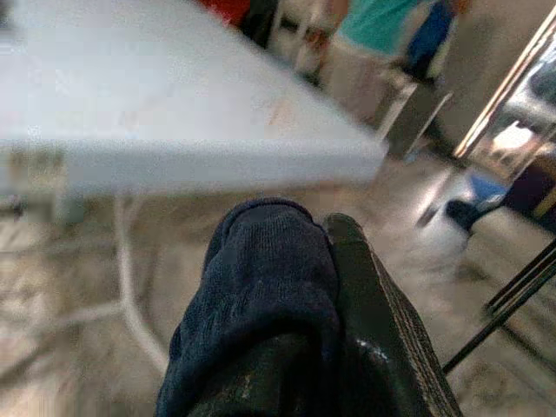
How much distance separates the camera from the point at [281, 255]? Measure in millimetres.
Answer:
The camera is 70mm from the point at [281, 255].
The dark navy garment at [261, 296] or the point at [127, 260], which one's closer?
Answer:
The dark navy garment at [261, 296] is closer to the camera.
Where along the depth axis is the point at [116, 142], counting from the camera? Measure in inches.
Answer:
Roughly 9.8in from the viewpoint.
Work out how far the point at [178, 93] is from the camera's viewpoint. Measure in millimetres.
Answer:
360mm from the camera.
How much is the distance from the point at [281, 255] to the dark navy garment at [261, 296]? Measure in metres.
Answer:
Estimated: 0.010m.
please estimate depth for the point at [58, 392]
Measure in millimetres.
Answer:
Looks like 756mm.
